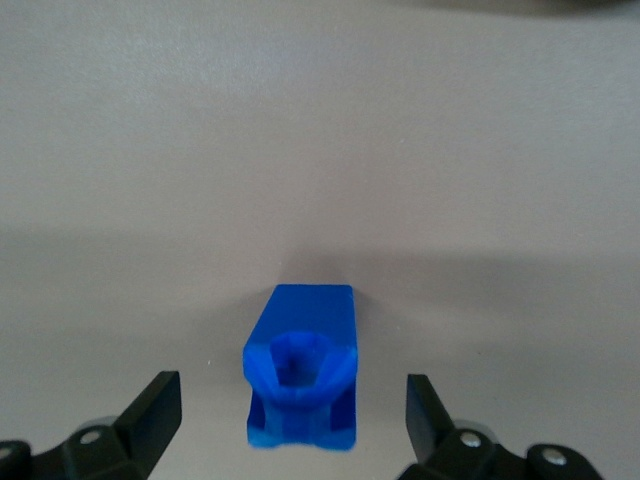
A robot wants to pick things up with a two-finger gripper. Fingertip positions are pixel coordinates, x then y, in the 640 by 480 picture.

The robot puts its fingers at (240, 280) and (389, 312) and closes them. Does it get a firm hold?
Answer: No

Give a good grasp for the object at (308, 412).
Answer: [[228, 368], [376, 369]]

